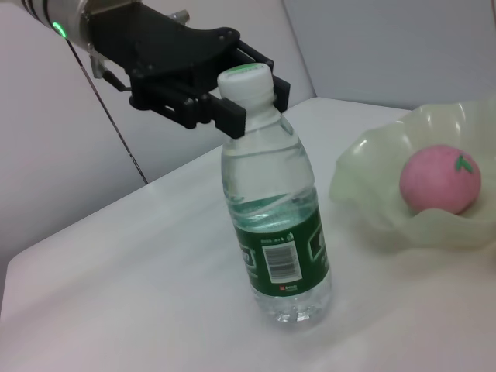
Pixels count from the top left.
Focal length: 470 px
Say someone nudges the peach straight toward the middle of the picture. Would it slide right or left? left
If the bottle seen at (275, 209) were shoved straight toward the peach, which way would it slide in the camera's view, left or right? right
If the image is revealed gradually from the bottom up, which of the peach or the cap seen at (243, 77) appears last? the cap
